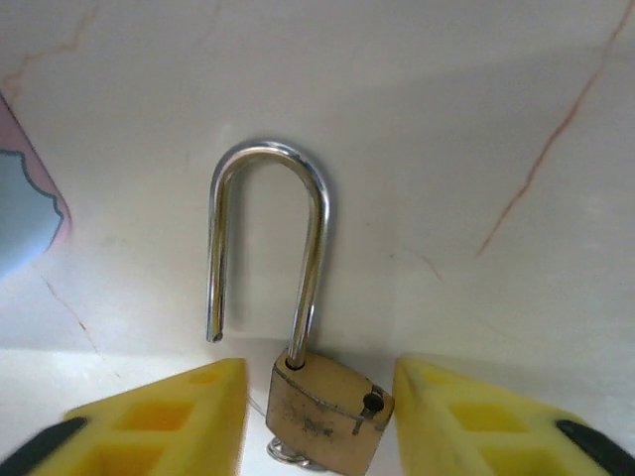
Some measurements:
Prompt: How far would I have to move to get from the padlock @ <322, 412> to the spot at pixel <32, 301> in a straight line? Reply in plain English.
Response: Close to 101 millimeters.

Prompt: Where along the depth axis is the shackle @ <268, 155>, counting from the camera? Reply in plain English.
Response: Looks like 71 millimeters.

Prompt: distance from camera to the padlock @ <322, 412>? Reply in plain English.
Response: Approximately 90 millimeters.

